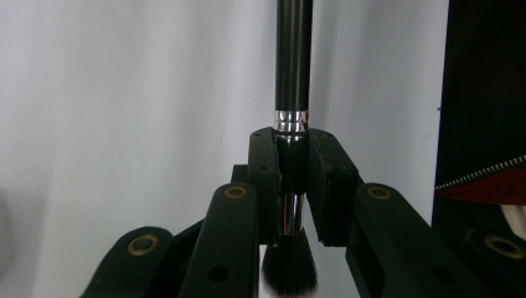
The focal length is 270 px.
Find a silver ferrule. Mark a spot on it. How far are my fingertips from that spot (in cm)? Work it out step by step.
Where the fingertips would meet: at (287, 153), depth ≈ 11.2 cm
Silver ferrule: at (290, 121), depth ≈ 8.5 cm
Forward = object depth - fingertip depth = 8.5 - 11.2 = -2.7 cm
Right of the fingertips ≈ -0.1 cm
Down from the fingertips ≈ -1.1 cm
Total distance = √(forward² + right² + down²) = √((-2.7)² + (-0.1)² + (-1.1)²) = 2.9 cm
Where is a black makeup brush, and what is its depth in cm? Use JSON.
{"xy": [289, 267], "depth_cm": 9.2}
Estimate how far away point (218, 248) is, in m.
0.053
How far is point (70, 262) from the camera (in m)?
0.188
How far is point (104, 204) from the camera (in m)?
0.189
